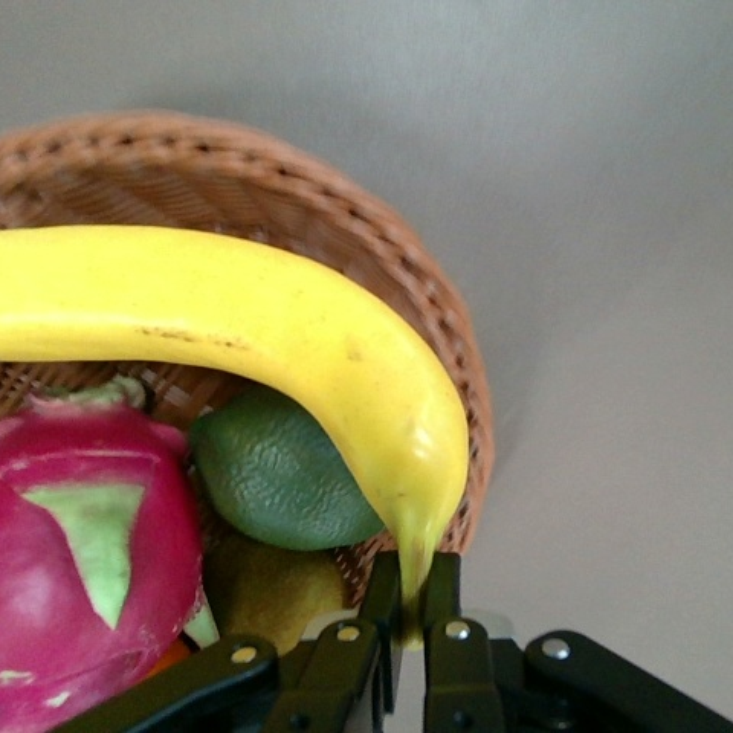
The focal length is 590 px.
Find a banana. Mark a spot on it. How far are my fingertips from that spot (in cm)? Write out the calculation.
Where the fingertips would meet: pixel (416, 584), depth ≈ 16.4 cm
Banana: pixel (87, 290), depth ≈ 15.3 cm
Ahead = object depth - fingertip depth = 15.3 - 16.4 = -1.1 cm
Right of the fingertips ≈ -8.5 cm
Down from the fingertips ≈ -8.0 cm
Straight-line distance = √(ahead² + right² + down²) = √((-1.1)² + (-8.5)² + (-8.0)²) = 11.7 cm
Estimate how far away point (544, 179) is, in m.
0.280
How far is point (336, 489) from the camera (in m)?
0.233
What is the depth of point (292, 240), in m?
0.250
